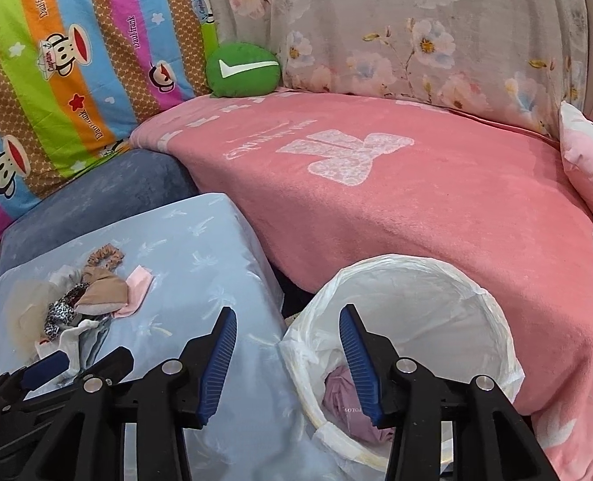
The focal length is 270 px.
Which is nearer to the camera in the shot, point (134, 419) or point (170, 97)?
point (134, 419)

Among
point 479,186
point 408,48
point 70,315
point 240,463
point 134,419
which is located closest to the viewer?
point 134,419

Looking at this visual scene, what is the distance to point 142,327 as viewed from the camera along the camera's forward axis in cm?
29.5

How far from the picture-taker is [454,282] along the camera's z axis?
0.297m

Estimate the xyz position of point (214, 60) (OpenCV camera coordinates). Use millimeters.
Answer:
(-375, -845, 1042)

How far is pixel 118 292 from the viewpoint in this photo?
31.1 centimetres

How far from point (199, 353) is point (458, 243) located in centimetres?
33.2

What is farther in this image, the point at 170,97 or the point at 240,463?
the point at 170,97

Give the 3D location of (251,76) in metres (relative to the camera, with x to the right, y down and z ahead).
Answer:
(-0.194, -0.737, 1.071)

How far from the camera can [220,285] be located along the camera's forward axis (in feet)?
1.127

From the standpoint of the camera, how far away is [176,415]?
2.33 inches

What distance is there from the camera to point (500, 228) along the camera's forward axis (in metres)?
0.318

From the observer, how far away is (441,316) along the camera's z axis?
330 mm

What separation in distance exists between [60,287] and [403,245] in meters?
0.528

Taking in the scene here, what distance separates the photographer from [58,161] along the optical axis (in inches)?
27.74

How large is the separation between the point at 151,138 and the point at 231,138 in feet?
1.406

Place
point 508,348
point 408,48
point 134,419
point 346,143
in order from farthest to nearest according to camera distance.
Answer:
1. point 408,48
2. point 346,143
3. point 508,348
4. point 134,419

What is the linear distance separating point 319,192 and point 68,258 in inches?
20.15

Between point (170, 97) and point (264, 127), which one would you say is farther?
point (170, 97)

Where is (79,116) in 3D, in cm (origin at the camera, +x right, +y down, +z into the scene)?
(-79.3, -46.8, 70.2)

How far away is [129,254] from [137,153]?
2.202 ft

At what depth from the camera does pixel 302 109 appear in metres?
0.812

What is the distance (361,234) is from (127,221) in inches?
17.79
